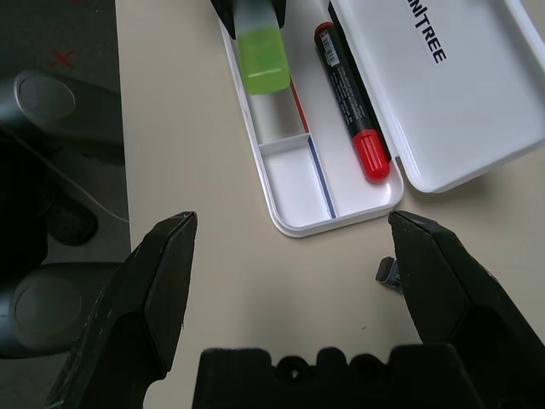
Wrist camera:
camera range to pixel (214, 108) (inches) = 10
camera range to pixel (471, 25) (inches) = 7
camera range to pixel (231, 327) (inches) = 8
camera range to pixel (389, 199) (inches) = 9
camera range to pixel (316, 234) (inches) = 9
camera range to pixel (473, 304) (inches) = 3
